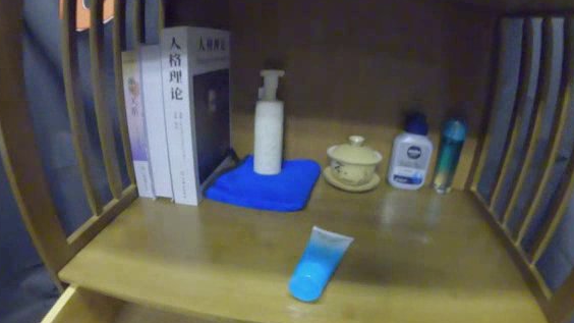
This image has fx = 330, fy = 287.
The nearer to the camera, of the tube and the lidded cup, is the tube.
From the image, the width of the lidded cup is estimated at 0.072 meters.
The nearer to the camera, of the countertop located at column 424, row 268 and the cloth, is the countertop.
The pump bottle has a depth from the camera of 0.475 meters.
